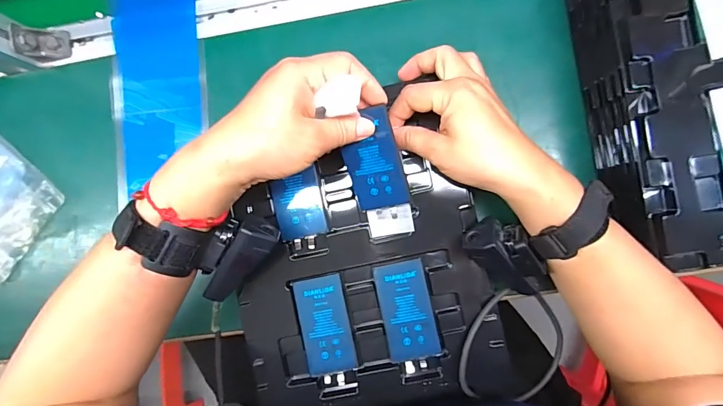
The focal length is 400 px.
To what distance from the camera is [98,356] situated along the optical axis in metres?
0.256

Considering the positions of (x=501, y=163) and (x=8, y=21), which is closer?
(x=501, y=163)

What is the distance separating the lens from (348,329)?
1.160 feet

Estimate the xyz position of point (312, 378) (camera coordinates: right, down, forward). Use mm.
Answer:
(-43, 156, 356)

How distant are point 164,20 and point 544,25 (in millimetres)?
389

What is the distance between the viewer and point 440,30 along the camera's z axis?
1.248ft

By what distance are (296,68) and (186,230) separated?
126 millimetres

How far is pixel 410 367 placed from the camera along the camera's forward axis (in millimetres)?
346

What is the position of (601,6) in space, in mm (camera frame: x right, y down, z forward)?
(192, -158, 321)

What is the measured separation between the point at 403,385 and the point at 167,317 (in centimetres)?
19.8

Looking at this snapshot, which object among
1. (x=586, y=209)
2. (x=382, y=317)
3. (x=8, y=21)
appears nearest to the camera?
(x=586, y=209)

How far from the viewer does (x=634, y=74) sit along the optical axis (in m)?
0.302

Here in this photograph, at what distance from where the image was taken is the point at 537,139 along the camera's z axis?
0.383m

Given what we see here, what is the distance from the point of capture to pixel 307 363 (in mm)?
356

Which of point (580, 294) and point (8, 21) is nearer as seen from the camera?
point (580, 294)

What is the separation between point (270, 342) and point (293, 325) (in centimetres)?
2.6

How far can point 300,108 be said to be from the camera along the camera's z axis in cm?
25.8

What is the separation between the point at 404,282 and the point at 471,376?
0.092 meters

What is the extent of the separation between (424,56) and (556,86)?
0.138 meters

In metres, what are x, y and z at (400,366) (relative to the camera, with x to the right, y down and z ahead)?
(0.034, 0.142, 0.347)

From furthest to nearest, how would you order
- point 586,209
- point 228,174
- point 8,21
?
point 8,21 > point 586,209 > point 228,174

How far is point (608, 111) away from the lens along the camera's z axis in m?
0.336
